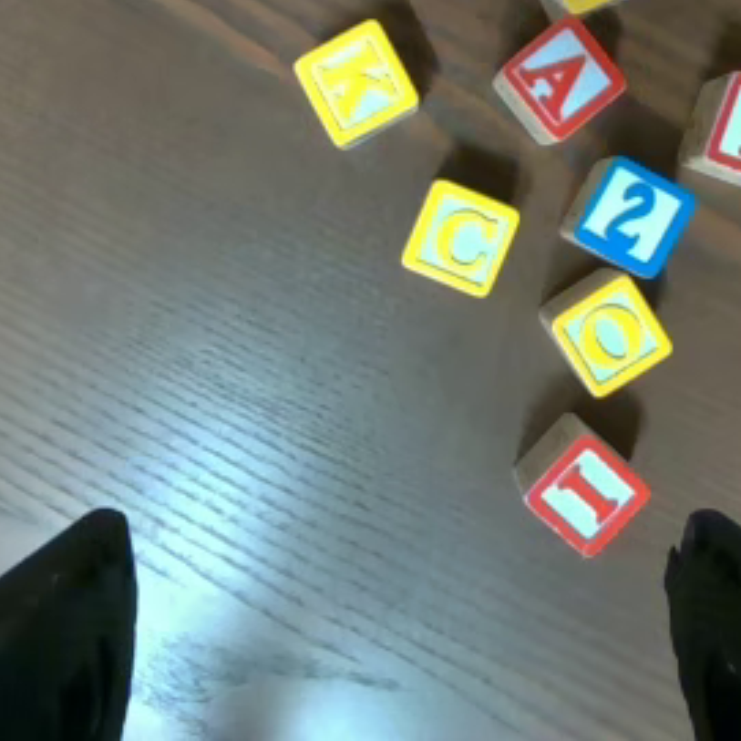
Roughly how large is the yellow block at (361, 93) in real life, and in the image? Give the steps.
Actual span ≈ 3.0 cm
Edges: (333, 42), (381, 128)
Apparent span = √((381 − 333)² + (128 − 42)²) = 98 px
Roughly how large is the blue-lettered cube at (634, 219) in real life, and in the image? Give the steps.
Actual span ≈ 3.3 cm
Edges: (581, 192), (676, 240)
Apparent span = √((676 − 581)² + (240 − 192)²) = 106 px
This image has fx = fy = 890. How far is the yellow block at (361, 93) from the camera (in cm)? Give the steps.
Depth = focal length × actual span ÷ apparent span = 890 × 3.0 ÷ 98 = 27.2 cm
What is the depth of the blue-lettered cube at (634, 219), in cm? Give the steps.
Depth = focal length × actual span ÷ apparent span = 890 × 3.3 ÷ 106 = 27.7 cm
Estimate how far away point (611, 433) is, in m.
0.313
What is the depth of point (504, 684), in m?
0.319
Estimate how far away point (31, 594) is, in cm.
7.5
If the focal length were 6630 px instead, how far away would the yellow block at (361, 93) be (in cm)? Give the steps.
Depth = focal length × actual span ÷ apparent span = 6630 × 3.0 ÷ 98 = 203.0 cm
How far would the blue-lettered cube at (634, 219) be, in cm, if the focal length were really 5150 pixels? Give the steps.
Depth = focal length × actual span ÷ apparent span = 5150 × 3.3 ÷ 106 = 160.3 cm
